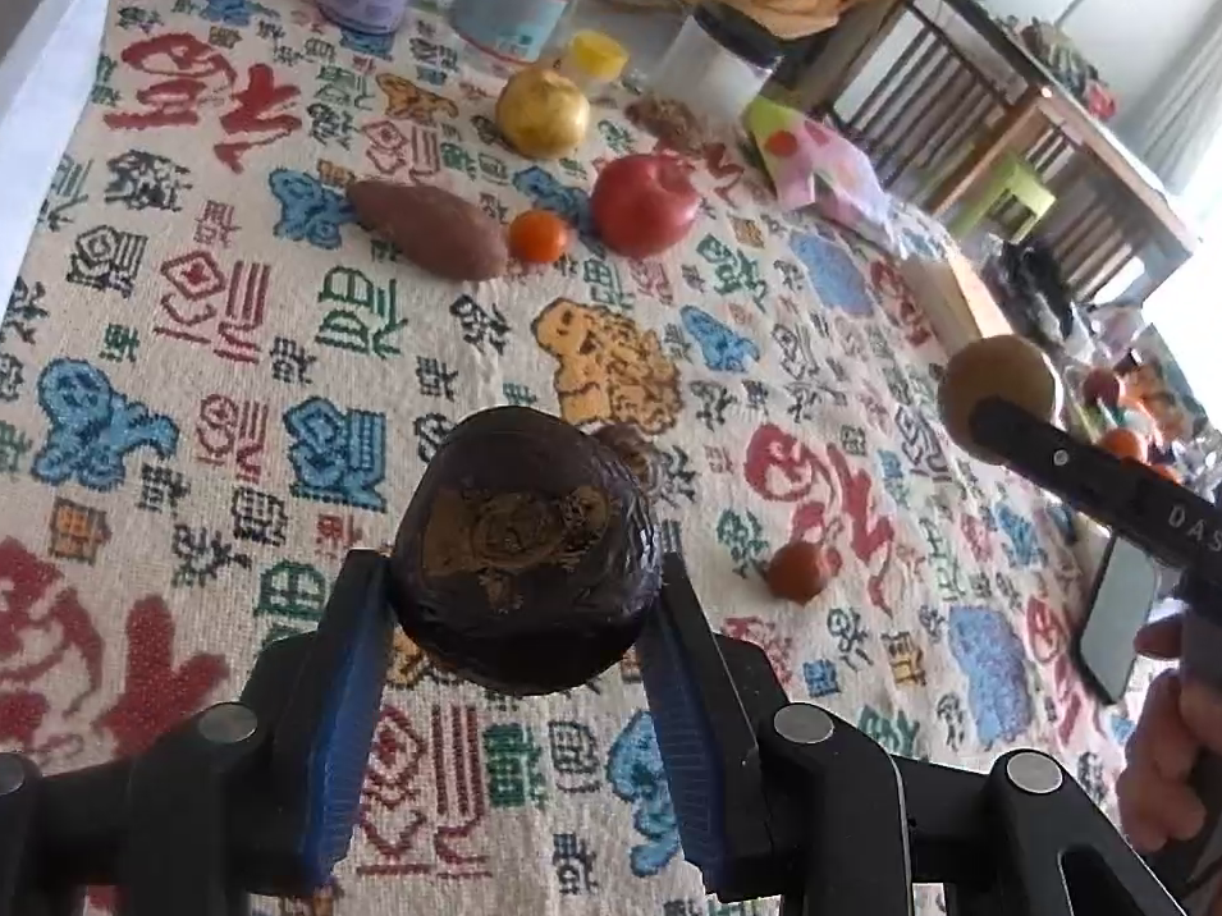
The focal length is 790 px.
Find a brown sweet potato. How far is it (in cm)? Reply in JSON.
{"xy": [451, 237], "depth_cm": 39.7}
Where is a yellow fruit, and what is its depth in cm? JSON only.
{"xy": [543, 110], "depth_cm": 49.8}
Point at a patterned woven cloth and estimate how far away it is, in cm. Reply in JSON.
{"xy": [223, 386], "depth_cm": 31.7}
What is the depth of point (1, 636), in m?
0.21
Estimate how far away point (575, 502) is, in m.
0.11
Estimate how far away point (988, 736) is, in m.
0.38
